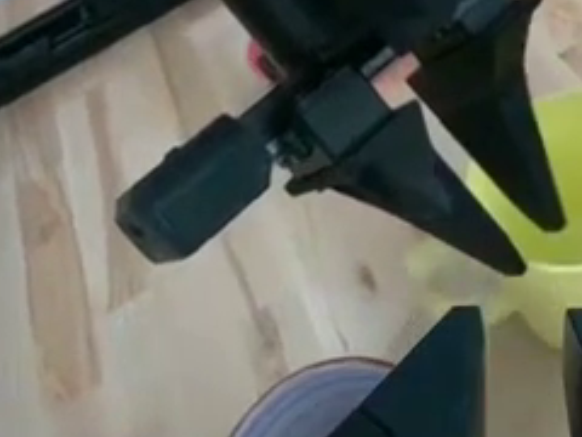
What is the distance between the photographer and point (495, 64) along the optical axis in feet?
0.781

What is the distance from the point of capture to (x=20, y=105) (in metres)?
0.748

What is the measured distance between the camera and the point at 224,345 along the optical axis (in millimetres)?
493

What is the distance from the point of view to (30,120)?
0.728m

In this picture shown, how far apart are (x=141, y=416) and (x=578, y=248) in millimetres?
278

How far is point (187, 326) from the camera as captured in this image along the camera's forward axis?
0.515 meters

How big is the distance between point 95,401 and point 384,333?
0.187 metres

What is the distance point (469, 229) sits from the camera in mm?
247

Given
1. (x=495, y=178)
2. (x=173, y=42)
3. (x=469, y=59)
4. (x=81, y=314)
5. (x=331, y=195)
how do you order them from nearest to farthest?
(x=469, y=59) < (x=495, y=178) < (x=331, y=195) < (x=81, y=314) < (x=173, y=42)

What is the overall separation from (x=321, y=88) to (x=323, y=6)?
2.2 centimetres

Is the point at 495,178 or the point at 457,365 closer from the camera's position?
the point at 457,365

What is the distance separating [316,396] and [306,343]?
0.624 feet

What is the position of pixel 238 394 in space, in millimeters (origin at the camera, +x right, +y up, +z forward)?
(-27, -100, 467)

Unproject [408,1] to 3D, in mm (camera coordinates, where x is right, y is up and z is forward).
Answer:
(30, 54, 195)

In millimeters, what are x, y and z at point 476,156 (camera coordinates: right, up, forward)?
(64, 22, 268)

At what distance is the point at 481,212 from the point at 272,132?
0.072 metres

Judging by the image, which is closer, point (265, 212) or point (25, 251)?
point (265, 212)

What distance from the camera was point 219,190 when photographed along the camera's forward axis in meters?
0.207

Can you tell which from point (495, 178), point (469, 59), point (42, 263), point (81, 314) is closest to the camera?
point (469, 59)

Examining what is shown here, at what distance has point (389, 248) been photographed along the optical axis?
47.6cm

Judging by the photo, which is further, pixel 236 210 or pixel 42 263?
pixel 42 263

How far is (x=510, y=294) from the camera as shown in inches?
13.19

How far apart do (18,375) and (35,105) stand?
27.1 cm
